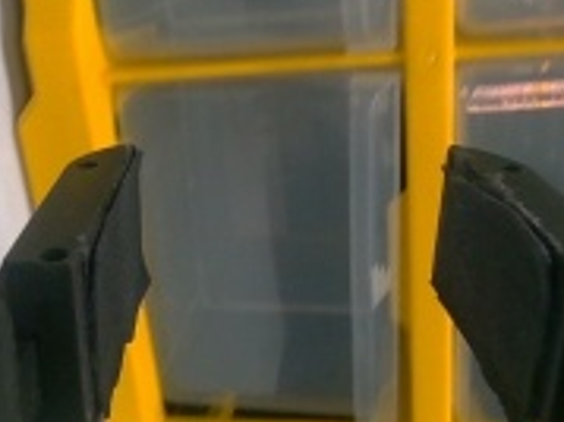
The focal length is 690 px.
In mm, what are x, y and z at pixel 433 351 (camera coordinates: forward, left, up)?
(206, -44, -41)

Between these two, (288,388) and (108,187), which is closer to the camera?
(108,187)

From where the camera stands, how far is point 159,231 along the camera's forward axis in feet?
0.679

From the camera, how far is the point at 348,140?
7.22 inches

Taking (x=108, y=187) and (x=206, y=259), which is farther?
(x=206, y=259)

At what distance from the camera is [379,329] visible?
0.200 m

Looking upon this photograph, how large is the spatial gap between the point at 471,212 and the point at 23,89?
0.143m

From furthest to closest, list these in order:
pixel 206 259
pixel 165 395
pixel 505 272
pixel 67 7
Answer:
pixel 165 395 > pixel 206 259 > pixel 67 7 > pixel 505 272

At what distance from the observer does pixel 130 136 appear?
195 millimetres

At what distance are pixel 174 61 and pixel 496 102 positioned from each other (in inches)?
3.38

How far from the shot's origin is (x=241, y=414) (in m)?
0.228

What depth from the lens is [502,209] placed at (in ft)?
0.295

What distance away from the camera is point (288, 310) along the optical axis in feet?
0.687

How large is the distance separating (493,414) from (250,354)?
0.249ft

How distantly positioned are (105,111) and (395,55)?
8.0 cm

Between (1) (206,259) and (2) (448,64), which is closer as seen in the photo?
(2) (448,64)

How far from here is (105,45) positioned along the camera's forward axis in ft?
0.609

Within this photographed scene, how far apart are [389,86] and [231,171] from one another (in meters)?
0.051

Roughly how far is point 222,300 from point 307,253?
0.033m

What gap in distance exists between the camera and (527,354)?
0.084m

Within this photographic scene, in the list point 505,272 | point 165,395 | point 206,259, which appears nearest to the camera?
point 505,272

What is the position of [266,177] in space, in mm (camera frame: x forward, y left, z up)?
(194, 5, 9)

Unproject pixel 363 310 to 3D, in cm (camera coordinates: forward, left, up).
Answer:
(19.7, -2.3, -2.8)
